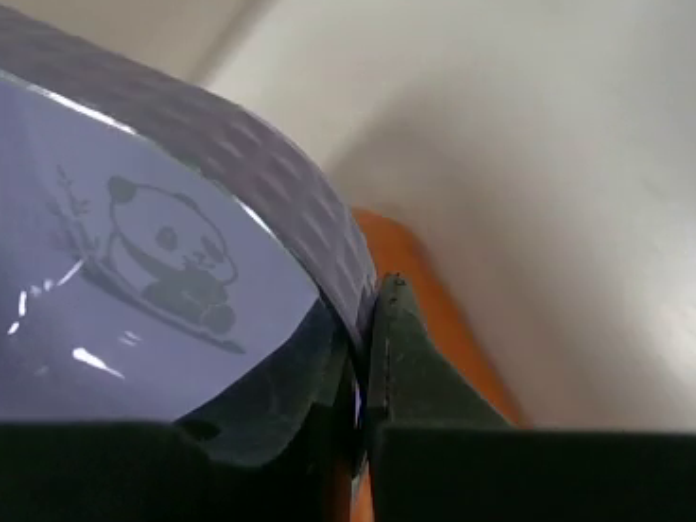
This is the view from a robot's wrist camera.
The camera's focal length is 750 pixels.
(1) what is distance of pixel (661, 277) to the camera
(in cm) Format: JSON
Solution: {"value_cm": 40.6}
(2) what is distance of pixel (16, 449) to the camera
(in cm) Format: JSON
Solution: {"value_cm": 3.5}
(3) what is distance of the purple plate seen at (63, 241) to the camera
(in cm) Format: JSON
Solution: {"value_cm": 20.1}
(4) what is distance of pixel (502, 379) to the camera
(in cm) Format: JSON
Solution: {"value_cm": 47.8}
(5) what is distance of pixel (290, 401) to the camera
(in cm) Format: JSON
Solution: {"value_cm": 8.5}
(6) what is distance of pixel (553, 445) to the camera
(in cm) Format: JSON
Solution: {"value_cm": 3.4}
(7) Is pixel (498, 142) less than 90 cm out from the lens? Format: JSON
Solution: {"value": true}
